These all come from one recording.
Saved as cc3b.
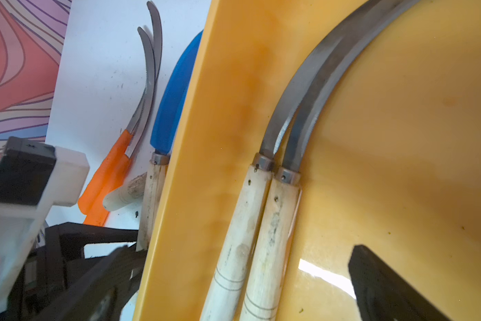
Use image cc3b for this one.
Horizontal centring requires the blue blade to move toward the right.
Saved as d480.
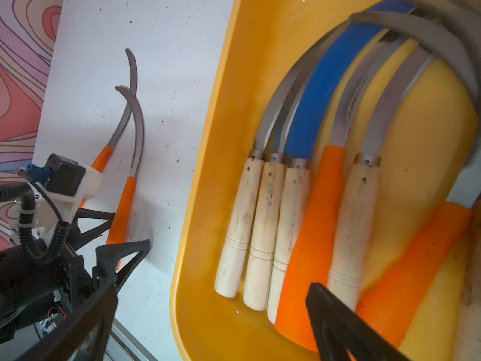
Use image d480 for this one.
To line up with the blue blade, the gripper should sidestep right.
